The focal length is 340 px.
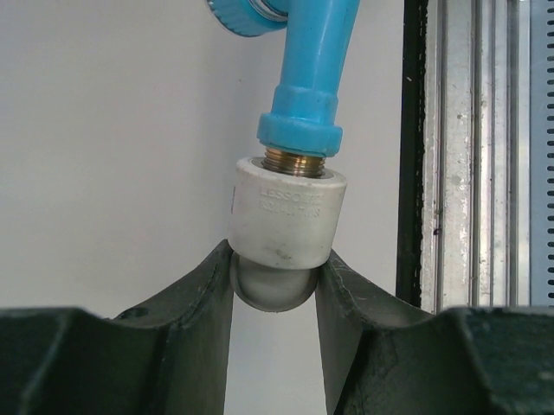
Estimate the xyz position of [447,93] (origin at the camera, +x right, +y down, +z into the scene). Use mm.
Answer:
(163, -111, 323)

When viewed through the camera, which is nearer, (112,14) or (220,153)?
(220,153)

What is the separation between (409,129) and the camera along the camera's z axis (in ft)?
1.101

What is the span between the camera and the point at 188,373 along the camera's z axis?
67 millimetres

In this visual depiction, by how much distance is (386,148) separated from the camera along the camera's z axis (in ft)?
1.099

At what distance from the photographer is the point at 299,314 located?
1.127ft

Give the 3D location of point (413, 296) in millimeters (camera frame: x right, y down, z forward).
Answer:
(127, 84, 317)

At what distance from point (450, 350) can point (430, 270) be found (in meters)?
0.306

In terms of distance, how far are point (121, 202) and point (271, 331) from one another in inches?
9.41

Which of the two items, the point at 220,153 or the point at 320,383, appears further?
the point at 220,153

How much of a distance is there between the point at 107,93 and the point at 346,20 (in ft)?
1.394

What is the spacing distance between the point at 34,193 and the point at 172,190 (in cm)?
21.7

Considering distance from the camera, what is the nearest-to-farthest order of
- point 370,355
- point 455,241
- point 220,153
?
point 370,355 → point 455,241 → point 220,153

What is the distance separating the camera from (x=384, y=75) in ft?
1.121

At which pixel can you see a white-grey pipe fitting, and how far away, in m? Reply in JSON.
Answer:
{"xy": [290, 215], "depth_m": 0.101}

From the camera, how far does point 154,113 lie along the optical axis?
412 mm

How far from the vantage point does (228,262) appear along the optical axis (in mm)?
122

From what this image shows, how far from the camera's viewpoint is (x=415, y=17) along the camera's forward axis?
0.345 meters
